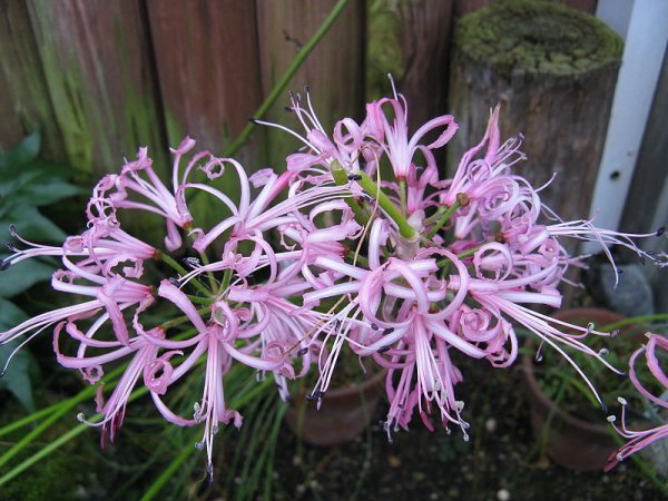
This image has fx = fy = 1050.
Prompt: Estimate, in the real 3D scene, the distance from the terracotta flower pot at [567, 425] to the thick green stalk at [387, 207]. Give it in cm. Answer in JSON.
Response: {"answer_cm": 41.6}

Prompt: Compare the thick green stalk at [387, 207] with the terracotta flower pot at [567, 425]: which one is closer to the camera? Answer in JSON.
Response: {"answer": "thick green stalk"}

Prompt: How far is the flower pot rim at [541, 393] from me, looking through this camera? Give it in cm. Answer in JSON.
Response: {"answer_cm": 94.8}

Prompt: Tell me the distance between the camera and the spot at [82, 160]. Give it in cm. Answer in JSON.
Response: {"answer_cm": 99.4}

Prompt: How far is the spot at [302, 423] from where the picture was taken? Give it in cm. Answer in JSON.
Response: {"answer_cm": 99.2}

